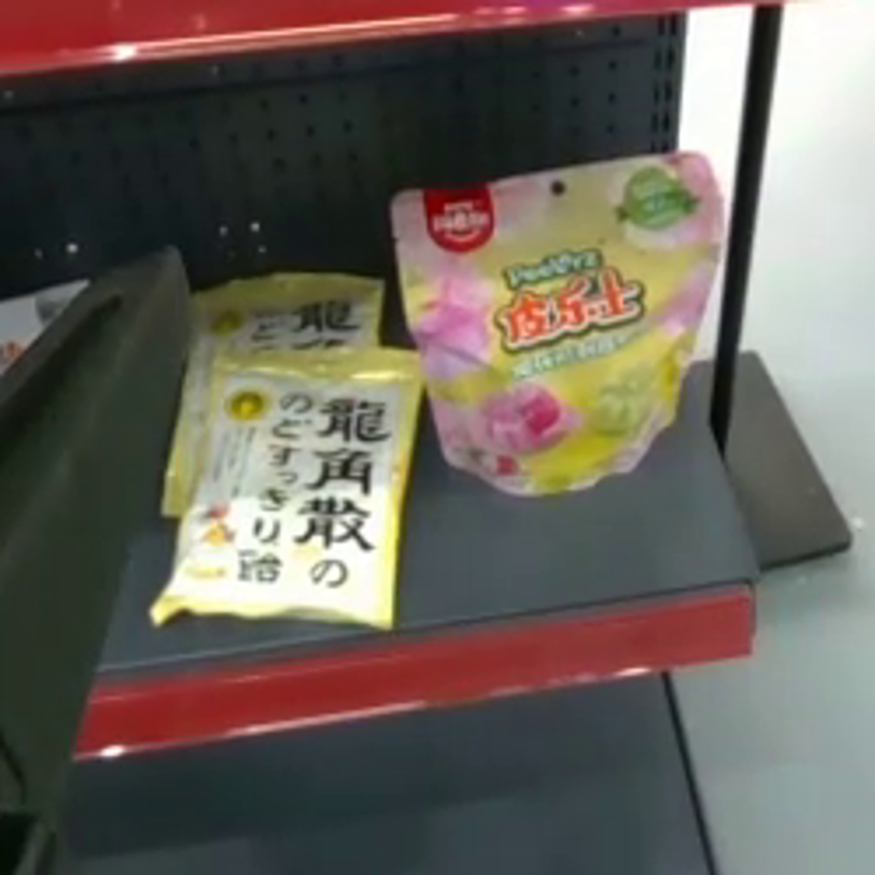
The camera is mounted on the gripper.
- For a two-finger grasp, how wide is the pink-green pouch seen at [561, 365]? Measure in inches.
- About 6.3 inches across.
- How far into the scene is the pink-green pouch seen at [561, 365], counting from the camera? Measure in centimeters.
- Estimated at 64.3 centimeters.
